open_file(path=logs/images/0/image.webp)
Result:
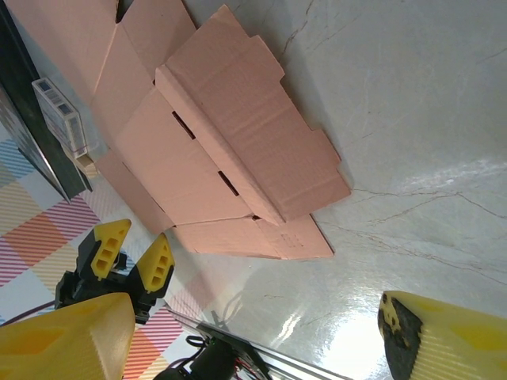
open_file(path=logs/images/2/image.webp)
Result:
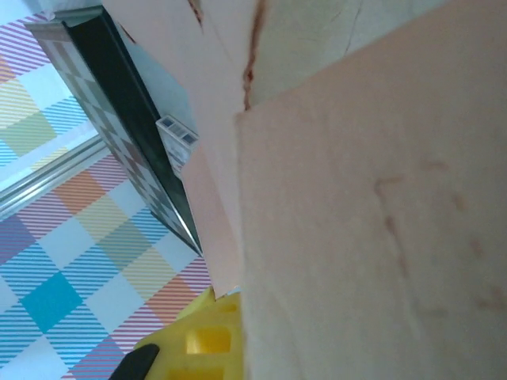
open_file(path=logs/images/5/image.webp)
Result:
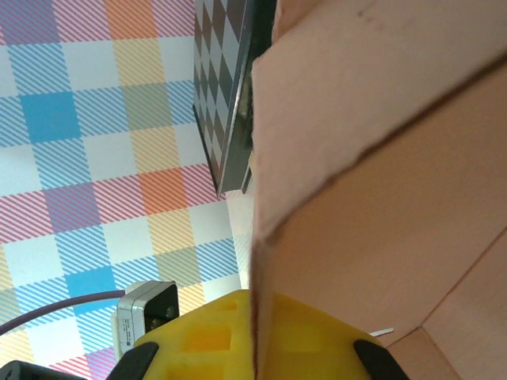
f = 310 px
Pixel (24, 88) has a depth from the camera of 56 centimeters.
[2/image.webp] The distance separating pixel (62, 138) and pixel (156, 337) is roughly 76 centimeters.
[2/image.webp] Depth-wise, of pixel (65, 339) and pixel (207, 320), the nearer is pixel (207, 320).
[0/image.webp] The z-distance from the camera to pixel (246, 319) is 37 centimeters.
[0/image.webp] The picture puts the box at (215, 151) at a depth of 16 centimeters.
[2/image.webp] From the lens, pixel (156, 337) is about 7 centimeters away.
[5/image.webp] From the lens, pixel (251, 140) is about 35 centimeters away.
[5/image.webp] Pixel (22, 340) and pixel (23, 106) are 45 centimeters apart.
